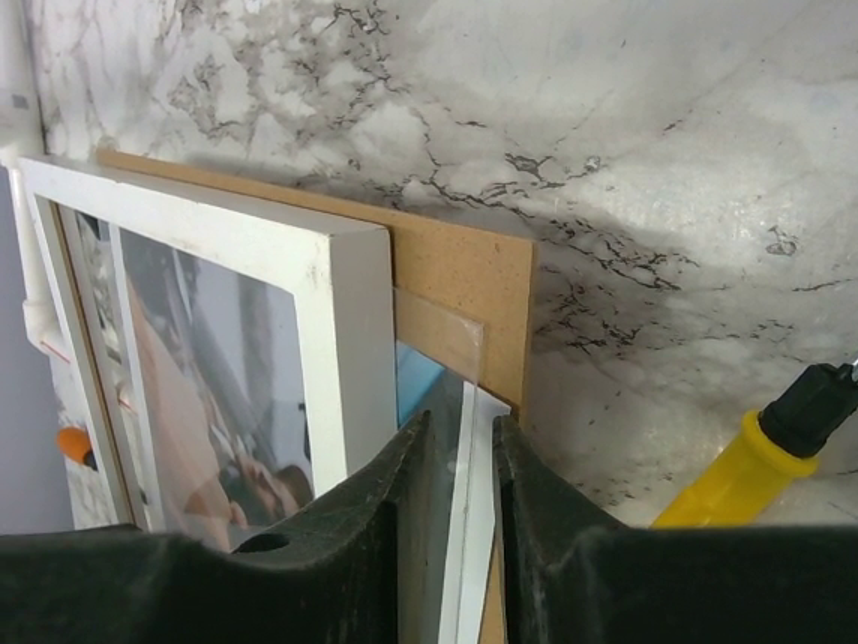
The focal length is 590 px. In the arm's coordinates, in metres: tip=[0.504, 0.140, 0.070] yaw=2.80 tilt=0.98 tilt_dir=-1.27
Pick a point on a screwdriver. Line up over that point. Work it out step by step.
Screwdriver: at (774, 449)
Going straight down, the gripper lands at: (488, 418)
Offset right in the picture ≈ 0.064 m
Offset up in the picture ≈ -0.002 m
Picture right, in the arm's axes = (cos(yaw), sin(yaw)) = (cos(2.80), sin(2.80)) = (-0.942, 0.335)
Picture up, in the arm's axes = (-sin(yaw), cos(yaw)) = (-0.335, -0.942)
Move = offset right · picture right + offset up · picture up = 0.064 · (-0.942, 0.335) + (-0.002) · (-0.335, -0.942) = (-0.060, 0.023) m
New position = tip + move = (0.504, 0.140) + (-0.060, 0.023) = (0.444, 0.163) m
Distance to move = √((-0.060)² + 0.023²) = 0.064 m
Lined up to begin with (within 0.02 m)? 0.064 ≥ 0.02, so no
